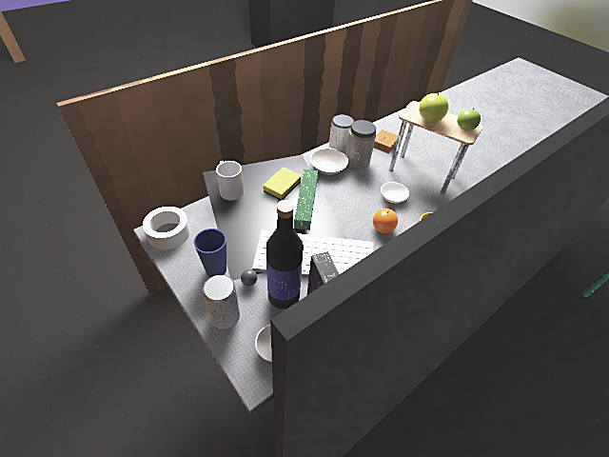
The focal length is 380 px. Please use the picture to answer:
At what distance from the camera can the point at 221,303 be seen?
29.40 inches

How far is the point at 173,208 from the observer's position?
1.001 m

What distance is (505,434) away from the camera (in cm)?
144.3

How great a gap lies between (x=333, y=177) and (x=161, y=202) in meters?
0.703

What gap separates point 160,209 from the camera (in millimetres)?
994

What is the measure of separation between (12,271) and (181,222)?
1387mm

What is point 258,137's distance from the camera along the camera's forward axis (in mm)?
1570

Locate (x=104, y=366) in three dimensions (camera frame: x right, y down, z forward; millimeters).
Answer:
(-816, 560, 1537)

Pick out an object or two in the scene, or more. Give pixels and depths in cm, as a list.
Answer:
- sponge [282,184]: 111.5 cm
- bowl [328,161]: 123.4 cm
- box [385,141]: 128.3 cm

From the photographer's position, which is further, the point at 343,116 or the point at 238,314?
the point at 343,116

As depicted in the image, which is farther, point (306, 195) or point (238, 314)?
point (306, 195)

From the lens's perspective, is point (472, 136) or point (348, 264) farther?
point (472, 136)

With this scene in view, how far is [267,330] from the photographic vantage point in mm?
817

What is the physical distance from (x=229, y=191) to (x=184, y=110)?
1.337ft

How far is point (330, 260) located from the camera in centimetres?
76.4

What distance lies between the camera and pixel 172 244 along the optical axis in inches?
37.81

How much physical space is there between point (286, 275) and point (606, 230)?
228.6 centimetres

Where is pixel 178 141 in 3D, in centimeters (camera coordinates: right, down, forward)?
(-44.7, -30.9, 133.8)
